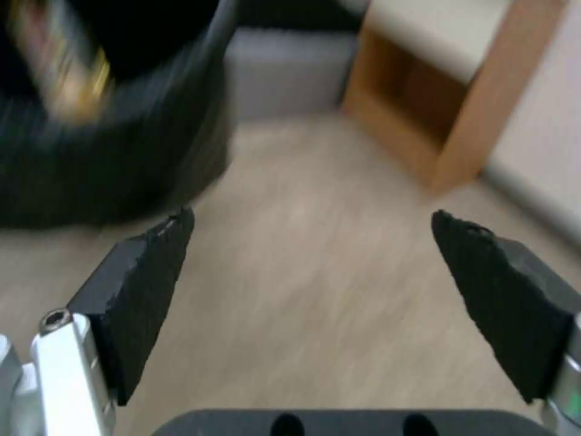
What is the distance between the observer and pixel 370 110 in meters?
1.000

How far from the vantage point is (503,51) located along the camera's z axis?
0.736 metres

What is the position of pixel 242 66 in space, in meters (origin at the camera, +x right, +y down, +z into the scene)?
(-0.135, -0.313, 0.807)

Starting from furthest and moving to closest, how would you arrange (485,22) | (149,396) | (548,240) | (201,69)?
(548,240) → (485,22) → (149,396) → (201,69)

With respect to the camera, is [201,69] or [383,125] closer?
[201,69]

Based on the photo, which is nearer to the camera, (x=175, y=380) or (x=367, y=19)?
(x=175, y=380)

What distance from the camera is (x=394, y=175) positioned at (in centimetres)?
87.1

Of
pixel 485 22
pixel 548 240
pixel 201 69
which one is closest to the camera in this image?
pixel 201 69

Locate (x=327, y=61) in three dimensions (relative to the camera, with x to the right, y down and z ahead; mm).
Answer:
(118, -391, 978)

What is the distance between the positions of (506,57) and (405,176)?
1.081 feet

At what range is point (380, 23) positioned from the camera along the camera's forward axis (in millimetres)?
863

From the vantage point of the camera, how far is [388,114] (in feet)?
3.126

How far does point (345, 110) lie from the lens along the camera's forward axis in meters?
1.099

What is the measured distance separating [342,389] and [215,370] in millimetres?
194

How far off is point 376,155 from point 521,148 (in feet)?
1.466

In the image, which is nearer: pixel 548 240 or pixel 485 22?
pixel 485 22

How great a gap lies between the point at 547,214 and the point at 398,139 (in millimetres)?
468

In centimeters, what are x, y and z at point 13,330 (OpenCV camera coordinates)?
(-38.3, 11.6, 40.4)

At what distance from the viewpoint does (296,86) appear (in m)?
0.943

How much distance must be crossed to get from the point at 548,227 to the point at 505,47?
42.2 cm

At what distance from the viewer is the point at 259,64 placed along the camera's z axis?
83.6cm

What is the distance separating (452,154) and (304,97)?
46.9 centimetres

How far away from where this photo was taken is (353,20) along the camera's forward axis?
3.201 feet
